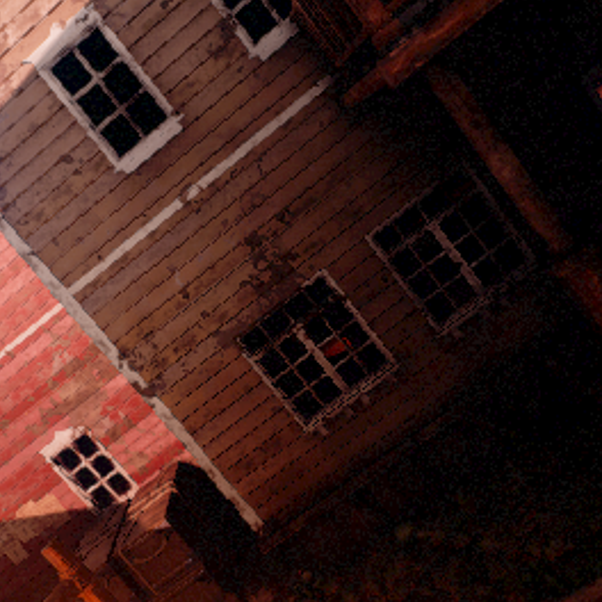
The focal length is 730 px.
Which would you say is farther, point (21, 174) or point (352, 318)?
point (352, 318)

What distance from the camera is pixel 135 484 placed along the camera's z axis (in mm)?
12144

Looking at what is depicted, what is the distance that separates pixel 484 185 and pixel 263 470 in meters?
4.35

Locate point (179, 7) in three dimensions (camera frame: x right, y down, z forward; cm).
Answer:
(-140, -325, 813)

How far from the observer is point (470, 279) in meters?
8.95

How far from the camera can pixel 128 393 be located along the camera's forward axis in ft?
39.0

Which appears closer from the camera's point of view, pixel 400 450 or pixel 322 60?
pixel 322 60

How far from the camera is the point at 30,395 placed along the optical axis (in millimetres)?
11793

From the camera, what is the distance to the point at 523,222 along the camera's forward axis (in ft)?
28.9

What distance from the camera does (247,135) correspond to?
843 centimetres

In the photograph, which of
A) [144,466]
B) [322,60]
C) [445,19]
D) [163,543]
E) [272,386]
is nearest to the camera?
[445,19]

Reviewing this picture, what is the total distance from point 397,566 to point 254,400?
8.62 ft

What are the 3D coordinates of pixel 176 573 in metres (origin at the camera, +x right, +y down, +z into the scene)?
(-1.83, 3.95, 10.31)

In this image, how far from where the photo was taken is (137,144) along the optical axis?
836 cm

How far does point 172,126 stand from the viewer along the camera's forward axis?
8.29 meters

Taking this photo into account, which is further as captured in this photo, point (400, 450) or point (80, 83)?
point (80, 83)

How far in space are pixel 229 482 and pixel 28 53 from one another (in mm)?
5666

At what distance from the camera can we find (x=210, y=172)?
8.46m

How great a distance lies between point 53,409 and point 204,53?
21.7 ft

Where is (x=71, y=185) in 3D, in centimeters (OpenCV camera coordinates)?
(-272, -135, 839)

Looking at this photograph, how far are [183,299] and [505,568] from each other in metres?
4.59

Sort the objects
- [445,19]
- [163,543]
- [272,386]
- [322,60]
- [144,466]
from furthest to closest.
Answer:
1. [144,466]
2. [163,543]
3. [272,386]
4. [322,60]
5. [445,19]

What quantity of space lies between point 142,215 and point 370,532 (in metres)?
5.00
